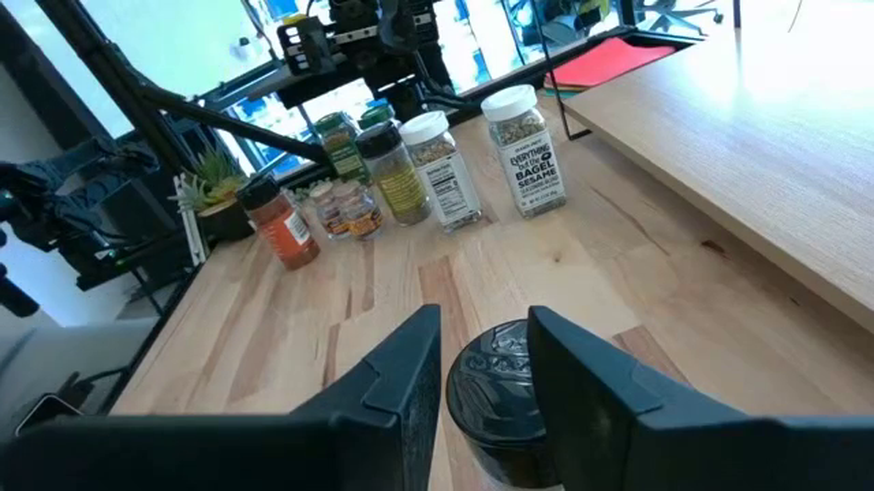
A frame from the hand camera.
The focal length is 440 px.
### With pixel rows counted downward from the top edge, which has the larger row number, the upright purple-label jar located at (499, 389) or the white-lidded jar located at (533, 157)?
The upright purple-label jar.

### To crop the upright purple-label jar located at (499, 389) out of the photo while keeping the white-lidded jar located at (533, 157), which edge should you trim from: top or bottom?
Bottom.

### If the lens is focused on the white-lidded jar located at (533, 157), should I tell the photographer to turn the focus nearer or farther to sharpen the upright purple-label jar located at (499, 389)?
Nearer.

